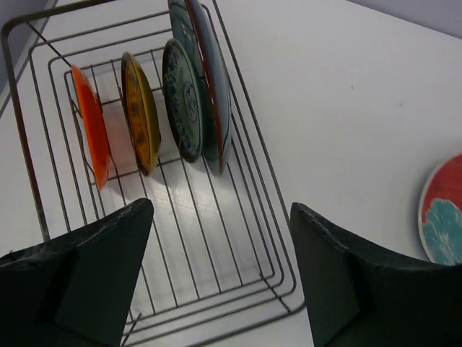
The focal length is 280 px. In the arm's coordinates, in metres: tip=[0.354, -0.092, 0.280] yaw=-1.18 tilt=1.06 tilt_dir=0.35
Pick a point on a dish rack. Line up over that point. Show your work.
Dish rack: pixel (219, 278)
Where the gripper would land: (213, 220)
Offset right in the image ≈ 0.009 m
Offset up in the image ≈ -0.081 m
Image right, in the arm's axes = (cos(yaw), sin(yaw)) = (cos(-1.18), sin(-1.18)) = (0.381, -0.925)
Image up, in the arm's axes = (-sin(yaw), cos(yaw)) = (0.925, 0.381)
Move = offset right · image right + offset up · image up = 0.009 · (0.381, -0.925) + (-0.081) · (0.925, 0.381) = (-0.071, -0.039) m
Goal = tip + move = (0.354, -0.092) + (-0.071, -0.039) = (0.283, -0.131) m
Distance to move = √((-0.071)² + (-0.039)²) = 0.081 m
Already lined up (within 0.02 m)? 0.081 ≥ 0.02, so no
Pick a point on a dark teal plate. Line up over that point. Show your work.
Dark teal plate: pixel (219, 126)
Where the gripper would land: (213, 220)
Offset right in the image ≈ 0.002 m
Offset up in the image ≈ 0.084 m
Image right, in the arm's axes = (cos(yaw), sin(yaw)) = (cos(-1.18), sin(-1.18)) = (0.381, -0.925)
Image up, in the arm's axes = (-sin(yaw), cos(yaw)) = (0.925, 0.381)
Move = offset right · image right + offset up · image up = 0.002 · (0.381, -0.925) + 0.084 · (0.925, 0.381) = (0.078, 0.030) m
Goal = tip + move = (0.354, -0.092) + (0.078, 0.030) = (0.432, -0.062) m
Distance to move = √(0.078² + 0.030²) = 0.084 m
Already lined up (within 0.02 m)? 0.084 ≥ 0.02, so no
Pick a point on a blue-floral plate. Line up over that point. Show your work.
Blue-floral plate: pixel (182, 83)
Where the gripper would land: (213, 220)
Offset right in the image ≈ -0.044 m
Offset up in the image ≈ 0.172 m
Image right, in the arm's axes = (cos(yaw), sin(yaw)) = (cos(-1.18), sin(-1.18)) = (0.381, -0.925)
Image up, in the arm's axes = (-sin(yaw), cos(yaw)) = (0.925, 0.381)
Move = offset right · image right + offset up · image up = -0.044 · (0.381, -0.925) + 0.172 · (0.925, 0.381) = (0.142, 0.106) m
Goal = tip + move = (0.354, -0.092) + (0.142, 0.106) = (0.496, 0.014) m
Distance to move = √(0.142² + 0.106²) = 0.177 m
Already lined up (within 0.02 m)? 0.177 ≥ 0.02, so no
